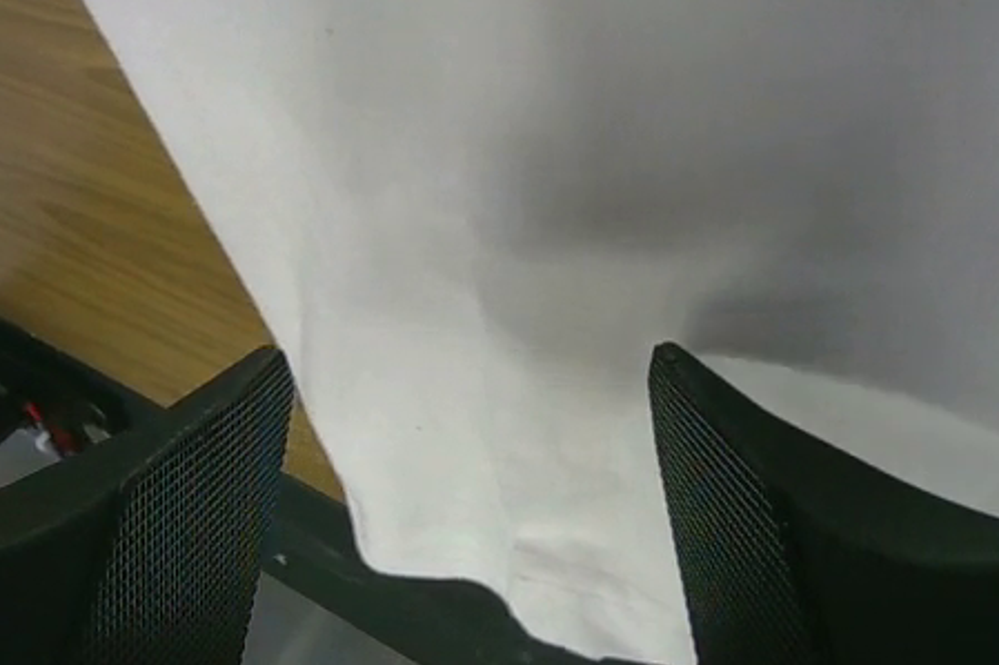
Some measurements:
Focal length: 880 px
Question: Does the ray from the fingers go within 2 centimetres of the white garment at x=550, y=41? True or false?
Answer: false

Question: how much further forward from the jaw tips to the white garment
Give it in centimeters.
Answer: roughly 3.1 centimetres

